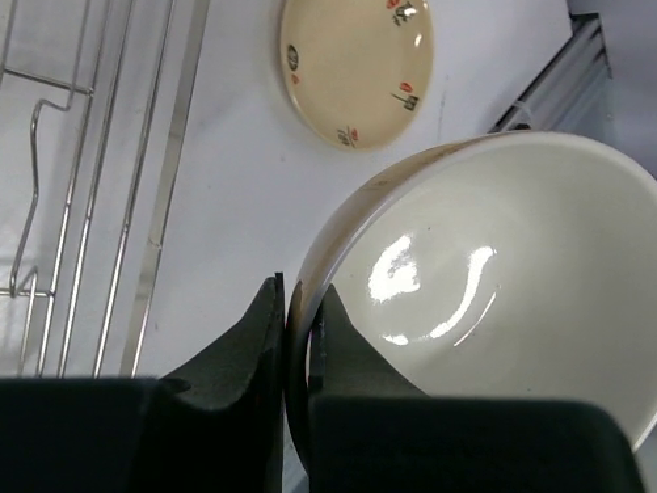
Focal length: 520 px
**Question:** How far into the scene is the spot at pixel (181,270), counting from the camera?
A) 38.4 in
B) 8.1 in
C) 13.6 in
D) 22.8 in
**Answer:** C

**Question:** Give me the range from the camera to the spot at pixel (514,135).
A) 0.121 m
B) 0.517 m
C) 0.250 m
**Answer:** A

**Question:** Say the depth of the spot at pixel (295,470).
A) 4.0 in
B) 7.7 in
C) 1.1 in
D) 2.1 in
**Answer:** D

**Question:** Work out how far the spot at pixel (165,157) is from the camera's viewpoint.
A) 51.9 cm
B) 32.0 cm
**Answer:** B

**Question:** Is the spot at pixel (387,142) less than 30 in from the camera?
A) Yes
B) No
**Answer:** A

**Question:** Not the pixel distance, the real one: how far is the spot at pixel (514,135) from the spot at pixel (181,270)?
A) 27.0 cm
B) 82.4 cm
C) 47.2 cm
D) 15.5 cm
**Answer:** A

